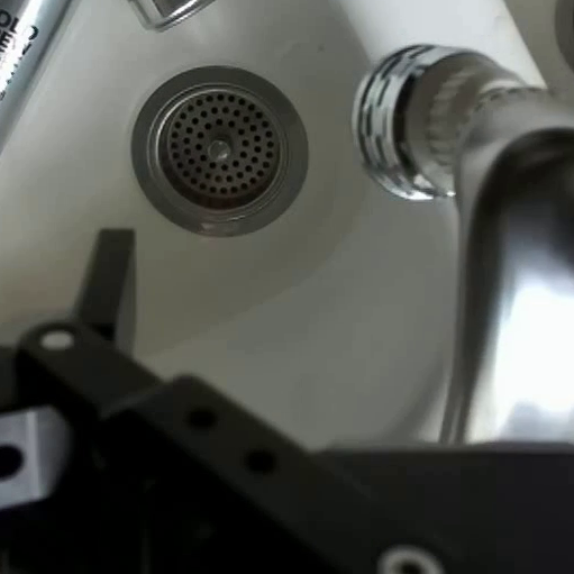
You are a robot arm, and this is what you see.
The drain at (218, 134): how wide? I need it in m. 0.114 meters
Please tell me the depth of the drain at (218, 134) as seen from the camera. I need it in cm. 53.6 centimeters
